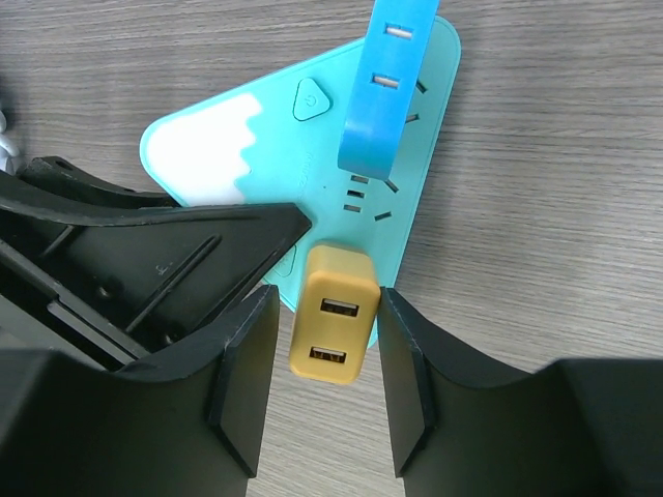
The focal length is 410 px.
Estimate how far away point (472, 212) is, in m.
0.19
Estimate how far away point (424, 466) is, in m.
0.07
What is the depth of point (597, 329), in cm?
17.8
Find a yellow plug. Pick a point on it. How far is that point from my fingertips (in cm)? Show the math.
Where the fingertips would meet: pixel (325, 297), depth ~ 14.9 cm
Yellow plug: pixel (339, 297), depth ~ 13.1 cm
Forward = object depth - fingertip depth = 13.1 - 14.9 = -1.8 cm
Right of the fingertips ~ 0.5 cm
Down from the fingertips ~ -0.2 cm
Straight-line distance = sqrt(forward**2 + right**2 + down**2) = sqrt((-1.8)**2 + 0.5**2 + (-0.2)**2) = 1.9 cm
